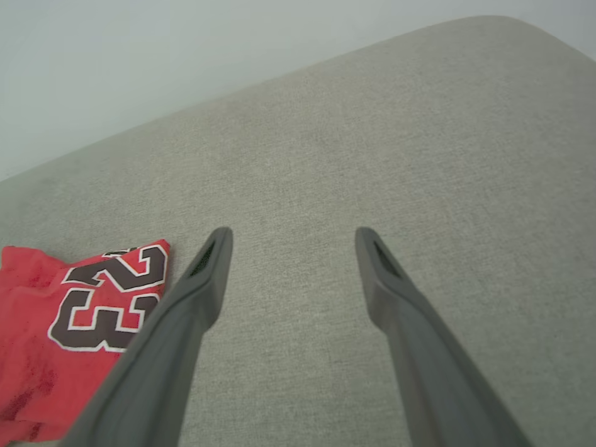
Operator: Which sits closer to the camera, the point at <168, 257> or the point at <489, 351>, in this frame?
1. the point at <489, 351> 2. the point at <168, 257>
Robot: 1. the point at <489, 351>
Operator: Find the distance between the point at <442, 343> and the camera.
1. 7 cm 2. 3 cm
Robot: 1. 7 cm
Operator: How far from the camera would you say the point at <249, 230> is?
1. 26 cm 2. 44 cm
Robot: 1. 26 cm
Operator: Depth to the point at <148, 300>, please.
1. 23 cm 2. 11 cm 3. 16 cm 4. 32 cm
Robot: 1. 23 cm
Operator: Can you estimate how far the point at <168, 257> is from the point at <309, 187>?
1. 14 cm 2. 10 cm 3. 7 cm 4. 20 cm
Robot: 1. 14 cm
